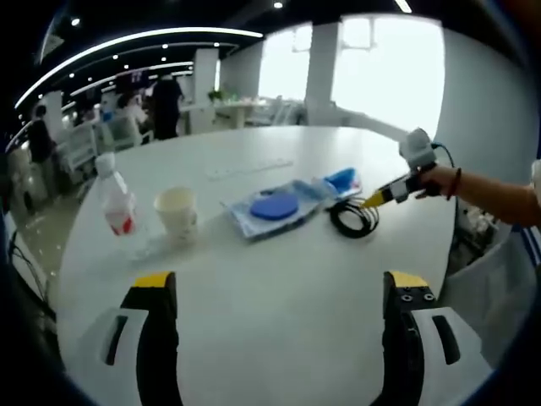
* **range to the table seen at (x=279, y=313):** 19.3 cm
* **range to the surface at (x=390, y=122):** 188.8 cm
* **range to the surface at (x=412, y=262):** 26.4 cm
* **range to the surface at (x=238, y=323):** 17.6 cm
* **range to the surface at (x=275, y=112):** 236.2 cm
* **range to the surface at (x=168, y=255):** 24.4 cm
